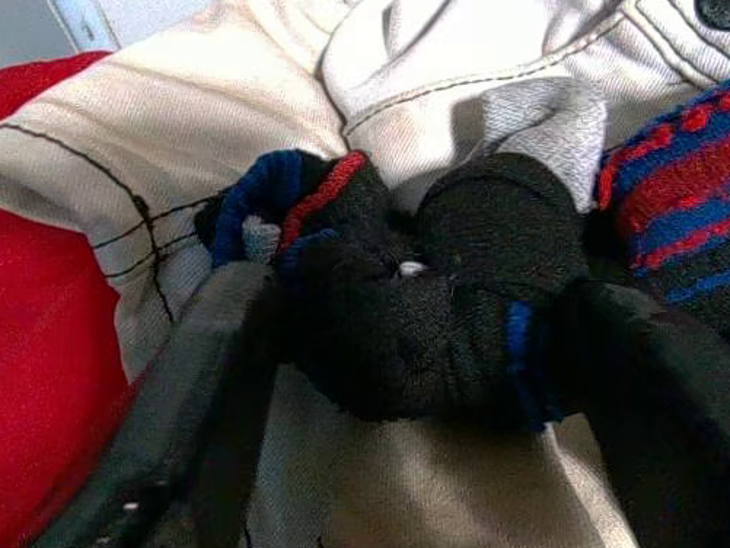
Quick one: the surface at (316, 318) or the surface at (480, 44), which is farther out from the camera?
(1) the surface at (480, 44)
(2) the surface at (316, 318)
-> (1) the surface at (480, 44)
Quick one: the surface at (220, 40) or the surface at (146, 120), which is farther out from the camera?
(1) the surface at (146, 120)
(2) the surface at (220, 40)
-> (2) the surface at (220, 40)
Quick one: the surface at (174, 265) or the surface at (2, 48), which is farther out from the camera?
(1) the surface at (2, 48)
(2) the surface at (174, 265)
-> (1) the surface at (2, 48)
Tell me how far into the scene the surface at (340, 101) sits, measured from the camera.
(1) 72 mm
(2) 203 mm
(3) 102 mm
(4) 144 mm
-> (4) 144 mm
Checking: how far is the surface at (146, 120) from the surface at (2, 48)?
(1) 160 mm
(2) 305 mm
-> (1) 160 mm
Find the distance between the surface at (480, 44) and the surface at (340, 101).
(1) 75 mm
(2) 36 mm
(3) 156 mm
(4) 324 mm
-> (2) 36 mm
